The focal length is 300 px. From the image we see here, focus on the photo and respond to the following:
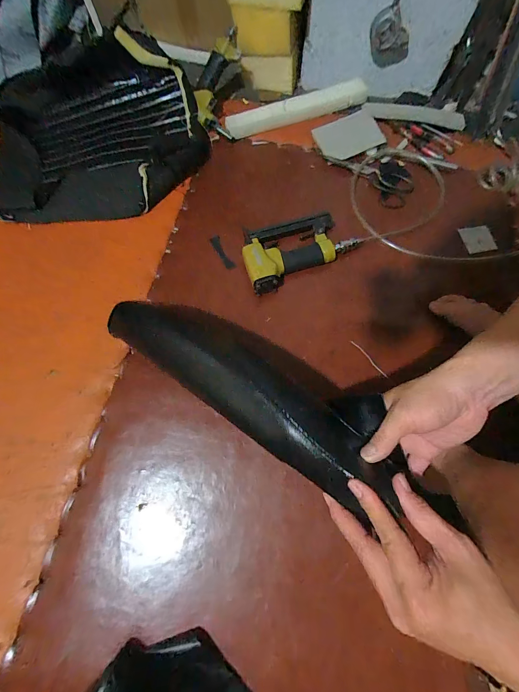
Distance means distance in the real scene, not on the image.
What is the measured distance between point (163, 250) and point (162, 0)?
0.590 m

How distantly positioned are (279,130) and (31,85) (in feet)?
1.964

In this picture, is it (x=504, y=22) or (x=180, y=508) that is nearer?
(x=180, y=508)

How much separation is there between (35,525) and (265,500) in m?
0.338

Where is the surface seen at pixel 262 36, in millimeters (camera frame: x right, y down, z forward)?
(7, -703, 648)

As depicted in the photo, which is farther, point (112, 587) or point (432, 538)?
point (112, 587)

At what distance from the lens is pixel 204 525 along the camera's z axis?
0.448 metres

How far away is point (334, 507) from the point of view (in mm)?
295

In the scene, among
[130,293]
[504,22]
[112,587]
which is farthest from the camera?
[504,22]

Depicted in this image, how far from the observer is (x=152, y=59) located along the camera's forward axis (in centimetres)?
59.7

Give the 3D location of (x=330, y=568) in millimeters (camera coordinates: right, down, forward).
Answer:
(96, 300, 418)

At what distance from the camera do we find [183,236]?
0.614m

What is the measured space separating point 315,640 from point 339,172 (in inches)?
31.81

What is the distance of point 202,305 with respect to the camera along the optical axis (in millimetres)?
551

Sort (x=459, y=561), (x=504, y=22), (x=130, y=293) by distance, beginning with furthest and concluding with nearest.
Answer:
(x=504, y=22) > (x=130, y=293) > (x=459, y=561)

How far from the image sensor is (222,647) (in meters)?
0.404

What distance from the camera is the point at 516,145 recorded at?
0.680m

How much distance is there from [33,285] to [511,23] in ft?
3.795

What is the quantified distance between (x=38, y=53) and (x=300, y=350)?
2.817 feet

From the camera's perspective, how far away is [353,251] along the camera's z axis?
22.60 inches

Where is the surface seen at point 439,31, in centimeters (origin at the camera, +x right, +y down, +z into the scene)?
(39.1, -68.3, 61.7)

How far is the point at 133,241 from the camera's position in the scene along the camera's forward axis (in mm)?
592

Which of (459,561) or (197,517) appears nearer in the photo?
(459,561)
